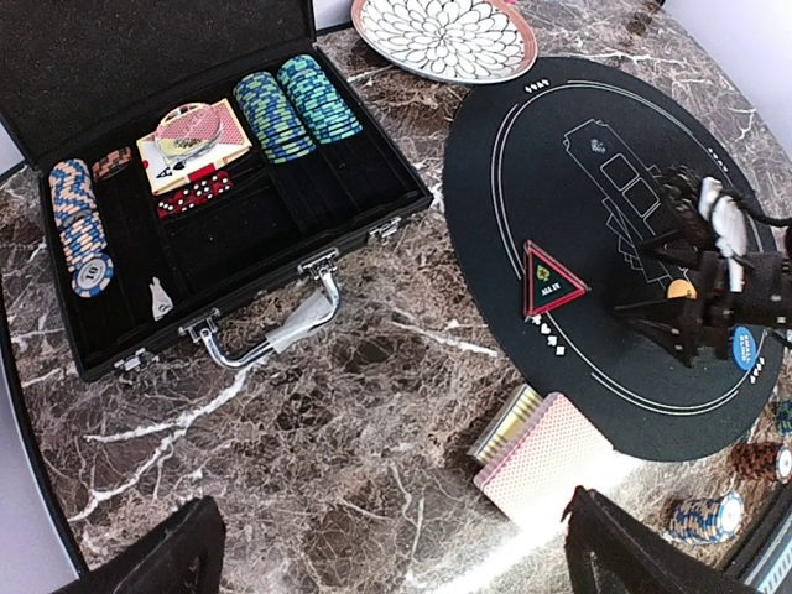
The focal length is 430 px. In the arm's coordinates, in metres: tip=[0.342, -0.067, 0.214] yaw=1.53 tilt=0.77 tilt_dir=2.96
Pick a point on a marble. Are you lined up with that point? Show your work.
Marble: at (326, 448)
Going straight down, the gripper lands at: (355, 473)
Gap right in the image ≈ -0.020 m
Gap up in the image ≈ 0.017 m
Image right, in the arm's axes = (cos(yaw), sin(yaw)) = (cos(1.53), sin(1.53)) = (0.041, 0.999)
Image up, in the arm's axes = (-sin(yaw), cos(yaw)) = (-0.999, 0.041)
Move = gap right * image right + gap up * image up = -0.020 * (0.041, 0.999) + 0.017 * (-0.999, 0.041) = (-0.018, -0.019) m
Target = tip + move = (0.342, -0.067) + (-0.018, -0.019) = (0.324, -0.086) m
Distance to move = sqrt((-0.018)^2 + (-0.019)^2) = 0.026 m
Lined up (within 0.02 m)? 0.026 >= 0.02, so no
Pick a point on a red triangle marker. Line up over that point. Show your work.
Red triangle marker: at (551, 285)
Going straight down, the gripper lands at: (355, 473)
Gap right in the image ≈ 0.161 m
Gap up in the image ≈ 0.142 m
Image right, in the arm's axes = (cos(yaw), sin(yaw)) = (cos(1.53), sin(1.53)) = (0.041, 0.999)
Image up, in the arm's axes = (-sin(yaw), cos(yaw)) = (-0.999, 0.041)
Move = gap right * image right + gap up * image up = 0.161 * (0.041, 0.999) + 0.142 * (-0.999, 0.041) = (-0.135, 0.167) m
Target = tip + move = (0.342, -0.067) + (-0.135, 0.167) = (0.207, 0.100) m
Distance to move = sqrt((-0.135)^2 + 0.167^2) = 0.215 m
Already lined up (within 0.02 m)? 0.215 >= 0.02, so no
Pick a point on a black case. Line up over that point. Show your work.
Black case: at (94, 73)
Going straight down, the gripper lands at: (355, 473)
Gap right in the image ≈ -0.231 m
Gap up in the image ≈ 0.290 m
Image right, in the arm's axes = (cos(yaw), sin(yaw)) = (cos(1.53), sin(1.53)) = (0.041, 0.999)
Image up, in the arm's axes = (-sin(yaw), cos(yaw)) = (-0.999, 0.041)
Move = gap right * image right + gap up * image up = -0.231 * (0.041, 0.999) + 0.290 * (-0.999, 0.041) = (-0.299, -0.219) m
Target = tip + move = (0.342, -0.067) + (-0.299, -0.219) = (0.043, -0.286) m
Distance to move = sqrt((-0.299)^2 + (-0.219)^2) = 0.371 m
Already lined up (within 0.02 m)? 0.371 >= 0.02, so no
